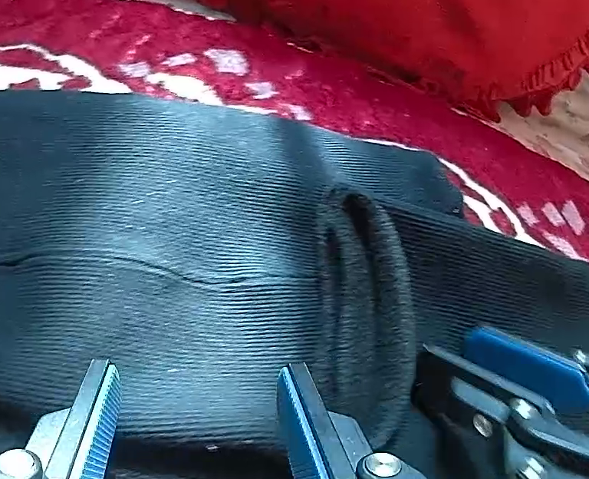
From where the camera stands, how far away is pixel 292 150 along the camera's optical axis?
0.654 ft

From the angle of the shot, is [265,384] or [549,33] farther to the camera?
[549,33]

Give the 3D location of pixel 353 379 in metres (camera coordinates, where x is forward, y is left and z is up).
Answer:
(0.151, -0.021, -0.046)

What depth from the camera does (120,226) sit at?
0.507 feet

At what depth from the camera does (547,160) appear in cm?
34.6

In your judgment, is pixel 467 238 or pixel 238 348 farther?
pixel 467 238

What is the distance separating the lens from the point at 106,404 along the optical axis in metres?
0.097

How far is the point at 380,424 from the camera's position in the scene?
13.7cm

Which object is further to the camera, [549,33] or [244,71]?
[549,33]

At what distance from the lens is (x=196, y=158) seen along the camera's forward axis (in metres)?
0.178

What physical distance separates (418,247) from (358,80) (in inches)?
7.07

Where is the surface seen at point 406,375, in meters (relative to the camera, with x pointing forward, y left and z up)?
(0.145, -0.037, -0.043)

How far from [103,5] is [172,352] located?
273mm

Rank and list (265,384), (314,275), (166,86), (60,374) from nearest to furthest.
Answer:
(60,374) → (265,384) → (314,275) → (166,86)

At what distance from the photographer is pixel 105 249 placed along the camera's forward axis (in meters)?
0.148

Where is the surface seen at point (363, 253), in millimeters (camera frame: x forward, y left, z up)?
(175, -26, -5)

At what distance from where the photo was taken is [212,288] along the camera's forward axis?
161 millimetres

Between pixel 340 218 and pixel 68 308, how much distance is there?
0.107m

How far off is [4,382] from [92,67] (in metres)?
0.198

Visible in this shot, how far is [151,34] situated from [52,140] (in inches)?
5.81

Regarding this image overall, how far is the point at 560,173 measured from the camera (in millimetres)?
341

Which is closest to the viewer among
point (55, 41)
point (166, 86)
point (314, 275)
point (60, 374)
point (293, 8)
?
point (60, 374)

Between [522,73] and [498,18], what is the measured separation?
2.47 inches
